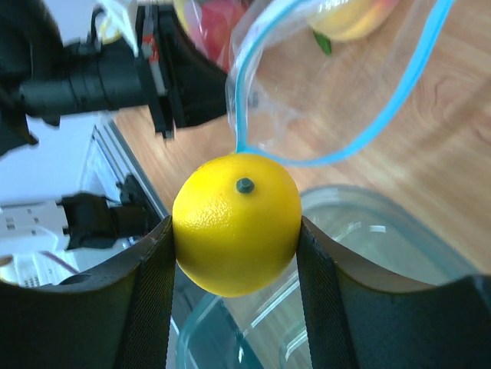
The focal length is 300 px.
Prompt: The yellow lemon located at (236, 224) or the orange-yellow peach located at (349, 17): which one is farther away from the camera?
Response: The orange-yellow peach

Prompt: Set the gripper width for the yellow lemon located at (236, 224): how wide is it?
Response: 54 millimetres

